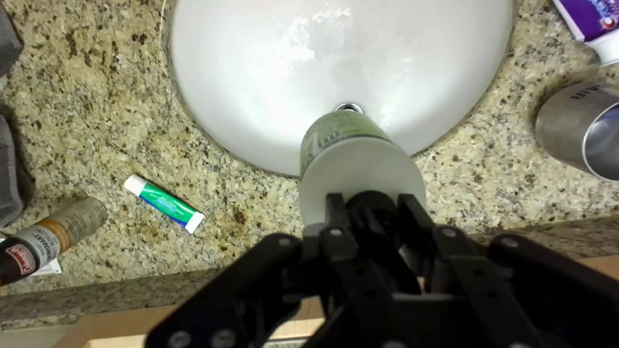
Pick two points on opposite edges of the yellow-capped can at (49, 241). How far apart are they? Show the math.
Physical size: about 5.0 cm
Edge pixels: (39, 221), (57, 256)
Size in the image = sqrt((57 - 39)^2 + (256 - 221)^2) = 39 px
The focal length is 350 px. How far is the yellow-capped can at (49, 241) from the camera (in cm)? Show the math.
Distance = focal length * physical size / size in the image = 350 * 5.0 / 39 = 44.9 cm
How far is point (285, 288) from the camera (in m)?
0.118
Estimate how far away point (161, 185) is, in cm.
51.8
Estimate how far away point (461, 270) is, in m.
0.098
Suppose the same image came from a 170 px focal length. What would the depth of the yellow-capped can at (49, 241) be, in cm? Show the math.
Distance = focal length * physical size / size in the image = 170 * 5.0 / 39 = 21.8 cm
